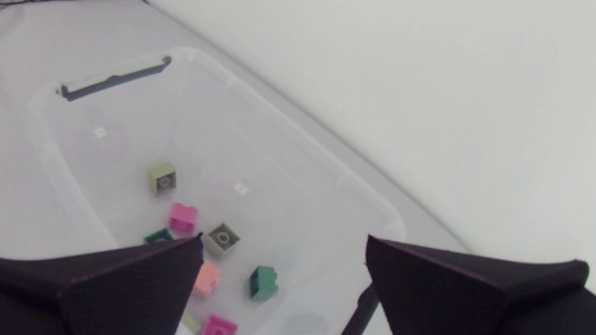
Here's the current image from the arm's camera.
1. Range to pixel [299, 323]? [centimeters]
~31.5 centimeters.
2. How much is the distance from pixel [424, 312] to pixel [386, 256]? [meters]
~0.025 meters.
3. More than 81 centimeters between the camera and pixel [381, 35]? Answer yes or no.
No.
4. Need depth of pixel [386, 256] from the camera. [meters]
~0.089 meters.
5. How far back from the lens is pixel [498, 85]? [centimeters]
~40.6 centimeters.
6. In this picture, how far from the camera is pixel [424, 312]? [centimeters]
~6.6 centimeters.
